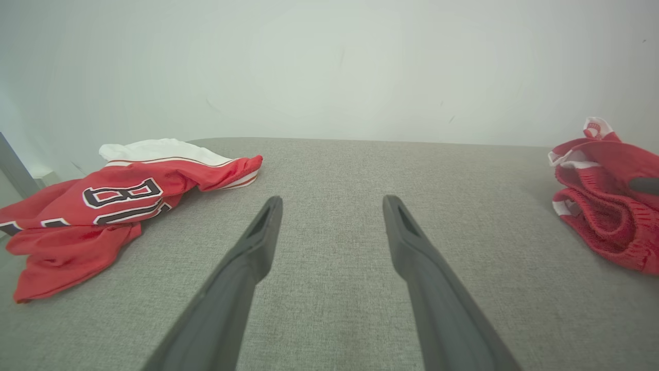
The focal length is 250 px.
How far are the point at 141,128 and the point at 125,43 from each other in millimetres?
193

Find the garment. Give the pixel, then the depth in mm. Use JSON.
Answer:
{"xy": [602, 205], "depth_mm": 209}

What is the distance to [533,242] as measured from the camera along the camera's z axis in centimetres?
23.7

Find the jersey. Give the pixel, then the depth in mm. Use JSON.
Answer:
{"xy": [118, 201], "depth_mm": 228}

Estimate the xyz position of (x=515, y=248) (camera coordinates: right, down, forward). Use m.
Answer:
(0.176, 0.049, 0.231)

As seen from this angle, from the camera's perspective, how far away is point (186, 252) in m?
0.227

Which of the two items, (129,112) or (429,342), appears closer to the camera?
(429,342)

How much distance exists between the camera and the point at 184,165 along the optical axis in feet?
0.879

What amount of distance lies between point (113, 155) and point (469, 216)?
0.407 m

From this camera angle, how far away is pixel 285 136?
62.3 centimetres

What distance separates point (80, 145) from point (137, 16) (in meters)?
0.391

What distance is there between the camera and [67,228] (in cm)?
20.9

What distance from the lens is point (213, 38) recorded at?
51.7 centimetres

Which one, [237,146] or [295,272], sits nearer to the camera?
[295,272]

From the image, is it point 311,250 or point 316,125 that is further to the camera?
point 316,125

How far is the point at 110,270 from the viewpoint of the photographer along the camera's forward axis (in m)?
0.213

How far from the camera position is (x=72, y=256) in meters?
0.196

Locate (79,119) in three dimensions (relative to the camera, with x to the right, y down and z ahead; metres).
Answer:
(-0.638, -0.195, 0.608)

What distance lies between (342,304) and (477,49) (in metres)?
0.591
